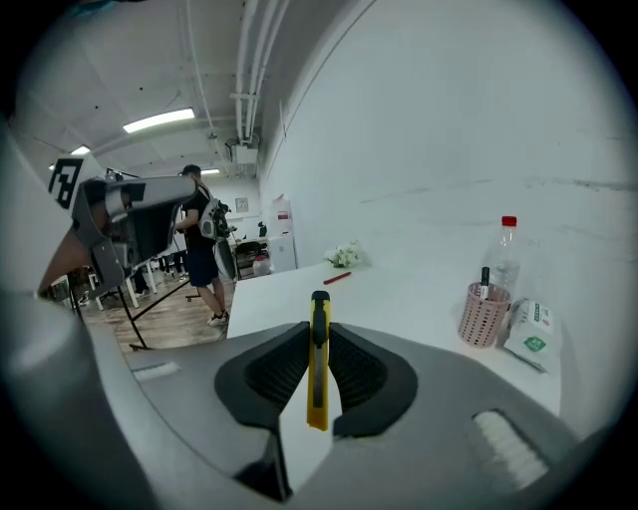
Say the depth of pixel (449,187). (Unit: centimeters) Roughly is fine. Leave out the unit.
32
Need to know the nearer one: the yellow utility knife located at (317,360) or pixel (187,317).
yellow utility knife located at (317,360)
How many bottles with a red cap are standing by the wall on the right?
There is one bottle with a red cap.
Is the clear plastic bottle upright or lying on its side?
The bottle is upright.
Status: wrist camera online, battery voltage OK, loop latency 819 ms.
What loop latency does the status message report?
819 ms
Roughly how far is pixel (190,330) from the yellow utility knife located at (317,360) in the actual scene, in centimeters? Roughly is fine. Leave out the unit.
191
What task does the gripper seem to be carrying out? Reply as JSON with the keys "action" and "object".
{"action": "holding", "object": "yellow utility knife"}
